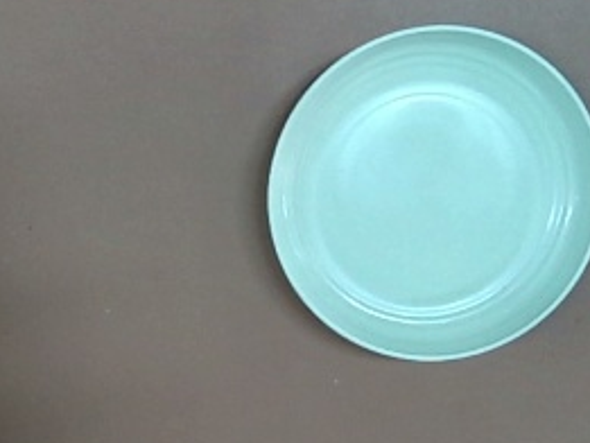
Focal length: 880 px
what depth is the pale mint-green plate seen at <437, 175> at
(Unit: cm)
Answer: 53.1
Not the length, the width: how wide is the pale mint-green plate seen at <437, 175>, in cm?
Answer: 19.8
